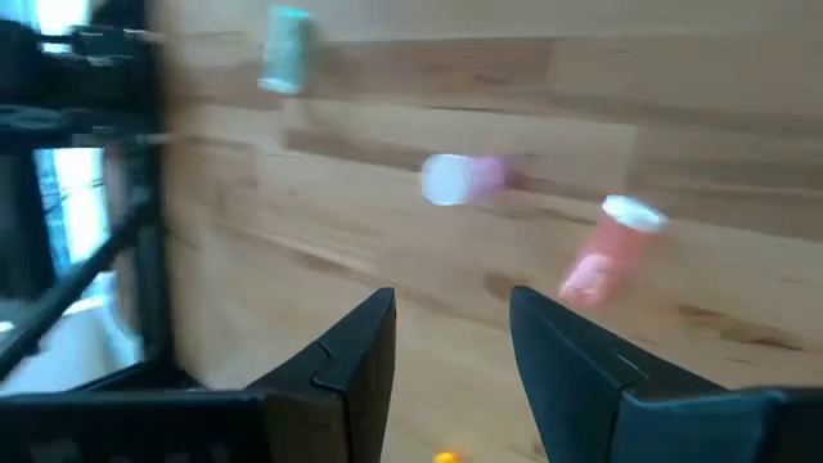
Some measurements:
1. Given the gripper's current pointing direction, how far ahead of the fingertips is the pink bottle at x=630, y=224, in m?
About 0.114 m
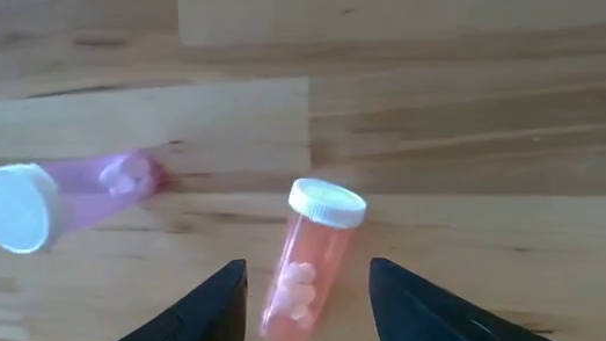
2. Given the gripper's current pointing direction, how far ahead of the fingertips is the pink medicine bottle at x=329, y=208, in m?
About 0.032 m
